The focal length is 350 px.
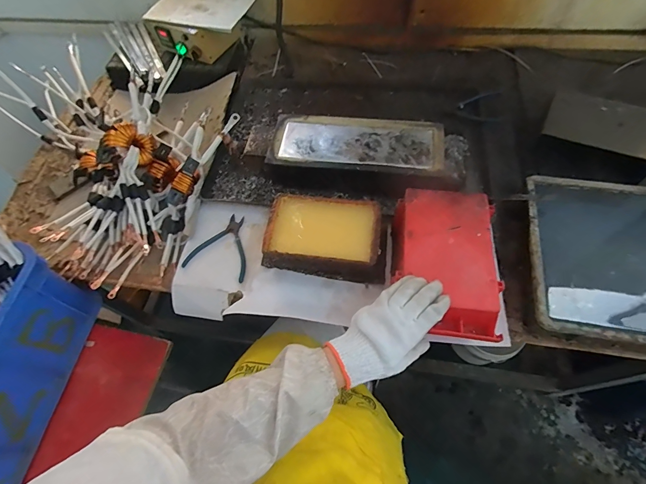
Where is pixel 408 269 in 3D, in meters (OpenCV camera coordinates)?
(0.128, 0.041, 0.520)

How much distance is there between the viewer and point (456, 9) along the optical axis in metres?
0.929

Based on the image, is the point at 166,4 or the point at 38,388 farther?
the point at 166,4

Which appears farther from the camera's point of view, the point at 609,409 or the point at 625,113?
the point at 609,409

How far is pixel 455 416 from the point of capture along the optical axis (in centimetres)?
121.9

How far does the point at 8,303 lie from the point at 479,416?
133.9cm

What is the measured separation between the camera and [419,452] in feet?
3.908

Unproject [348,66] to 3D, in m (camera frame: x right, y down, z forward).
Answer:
(0.070, -0.490, 0.971)

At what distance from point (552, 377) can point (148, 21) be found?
155.2 cm

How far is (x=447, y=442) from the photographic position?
118.9 centimetres

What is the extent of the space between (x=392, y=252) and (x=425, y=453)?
0.900 metres

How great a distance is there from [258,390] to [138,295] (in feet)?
3.963

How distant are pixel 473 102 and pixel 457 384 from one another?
96.6cm

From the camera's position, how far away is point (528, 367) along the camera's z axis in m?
1.250

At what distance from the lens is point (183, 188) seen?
725 mm

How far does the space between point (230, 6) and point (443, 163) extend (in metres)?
0.673

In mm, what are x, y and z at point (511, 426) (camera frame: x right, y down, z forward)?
(652, 638, 1204)

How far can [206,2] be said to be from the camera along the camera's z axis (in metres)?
0.912

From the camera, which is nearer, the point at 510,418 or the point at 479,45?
the point at 479,45

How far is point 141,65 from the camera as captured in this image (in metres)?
0.923

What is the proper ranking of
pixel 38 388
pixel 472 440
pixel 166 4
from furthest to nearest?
pixel 472 440 → pixel 166 4 → pixel 38 388

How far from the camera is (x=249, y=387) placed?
1.279 feet

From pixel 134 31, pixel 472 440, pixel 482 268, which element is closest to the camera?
pixel 482 268
